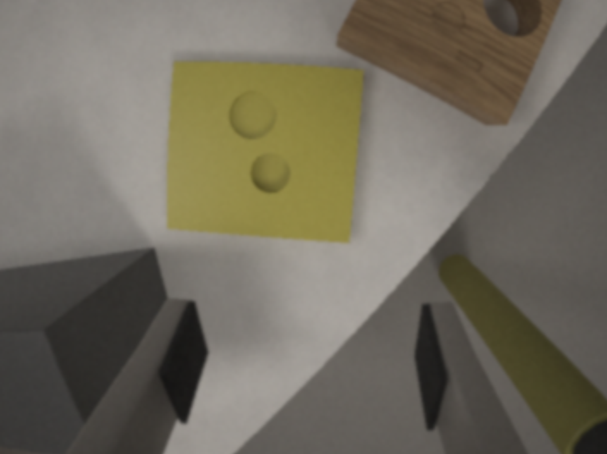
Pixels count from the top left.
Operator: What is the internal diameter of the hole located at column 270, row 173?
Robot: roughly 32 millimeters
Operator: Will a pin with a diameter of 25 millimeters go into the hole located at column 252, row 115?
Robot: yes
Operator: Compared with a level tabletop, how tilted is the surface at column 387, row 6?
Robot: roughly 0 degrees
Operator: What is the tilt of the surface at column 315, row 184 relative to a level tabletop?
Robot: roughly 0 degrees
